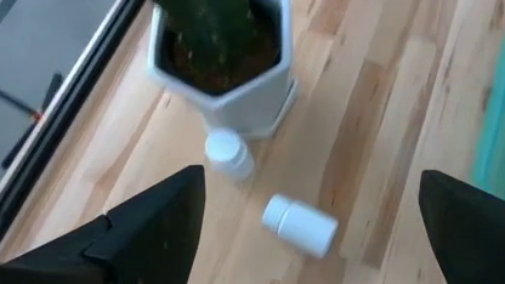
[INFO] the white hexagonal pot seen at (226, 63) along-axis offset from the gripper tips: 25 cm
[INFO] gripper lateral delta to the white hexagonal pot seen at (226, 63): 6 cm left
